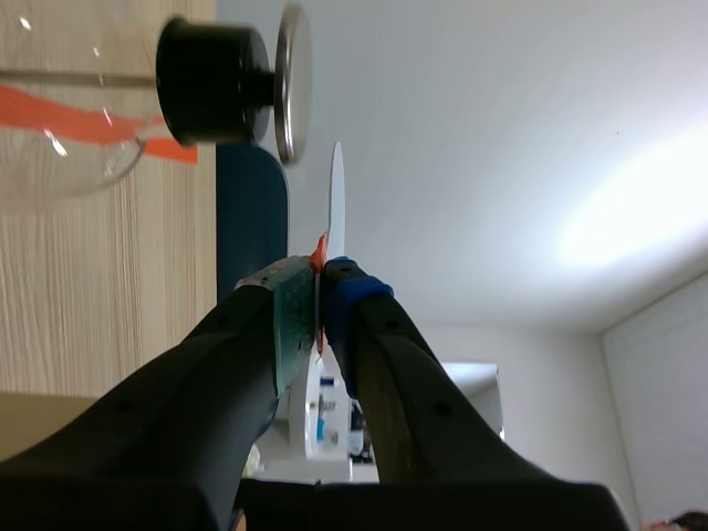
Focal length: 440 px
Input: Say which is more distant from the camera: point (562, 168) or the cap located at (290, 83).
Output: Point (562, 168)
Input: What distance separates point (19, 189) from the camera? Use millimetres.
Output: 220 millimetres
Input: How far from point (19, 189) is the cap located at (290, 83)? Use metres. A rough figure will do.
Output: 0.19 metres
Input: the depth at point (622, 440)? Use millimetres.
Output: 2309 millimetres
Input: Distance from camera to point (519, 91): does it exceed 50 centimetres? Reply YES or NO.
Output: YES
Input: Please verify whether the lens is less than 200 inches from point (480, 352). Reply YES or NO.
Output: YES
